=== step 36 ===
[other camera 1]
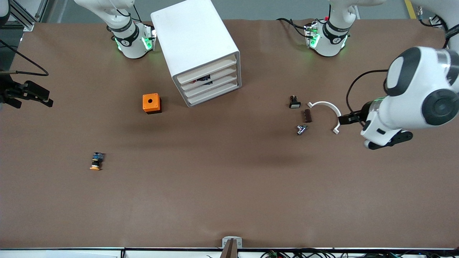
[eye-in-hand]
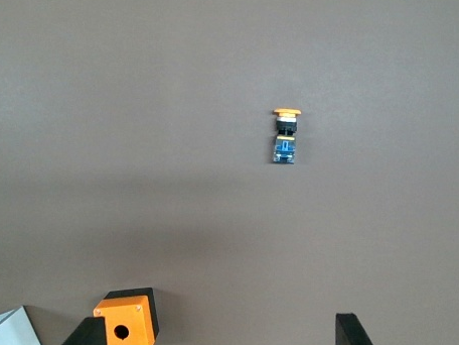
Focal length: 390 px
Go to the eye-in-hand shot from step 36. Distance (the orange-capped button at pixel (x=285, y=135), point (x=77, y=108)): 31.1 cm
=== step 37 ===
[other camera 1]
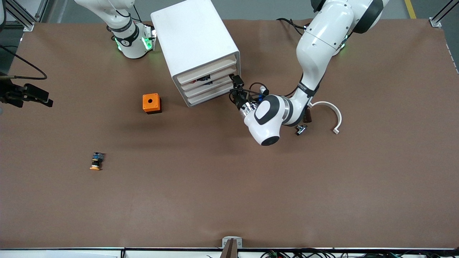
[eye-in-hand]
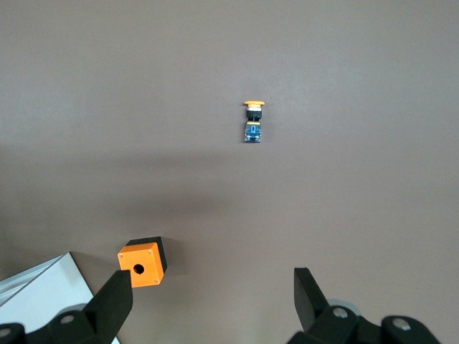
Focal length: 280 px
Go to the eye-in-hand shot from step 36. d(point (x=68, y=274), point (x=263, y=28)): 47.7 cm
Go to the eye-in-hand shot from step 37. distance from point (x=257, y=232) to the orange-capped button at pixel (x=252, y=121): 23.3 cm
